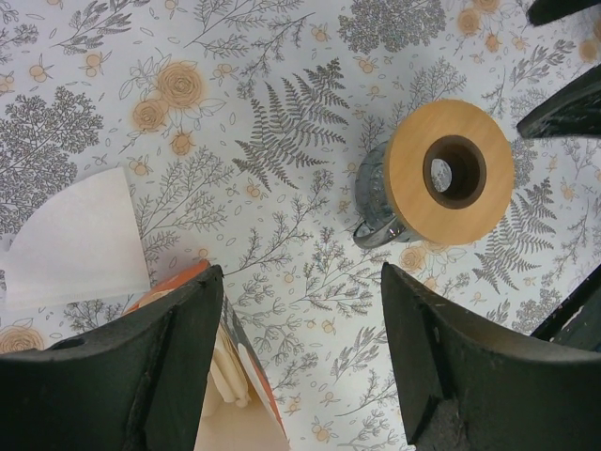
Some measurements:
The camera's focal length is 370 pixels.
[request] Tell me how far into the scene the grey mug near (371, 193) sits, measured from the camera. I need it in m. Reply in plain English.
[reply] Seen from the camera, the grey mug near (371, 193) lies at a depth of 0.352 m.
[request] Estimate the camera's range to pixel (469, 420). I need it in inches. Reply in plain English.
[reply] Measured from the camera, pixel (469, 420) is 2.8 in away.
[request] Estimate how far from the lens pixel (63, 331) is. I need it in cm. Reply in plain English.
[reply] In this image, the depth of pixel (63, 331) is roughly 33.2 cm.
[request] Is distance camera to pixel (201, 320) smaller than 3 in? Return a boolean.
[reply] False
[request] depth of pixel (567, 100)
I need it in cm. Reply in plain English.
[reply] Pixel (567, 100) has a depth from the camera of 18.4 cm.
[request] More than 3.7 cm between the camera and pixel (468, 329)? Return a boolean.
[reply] True
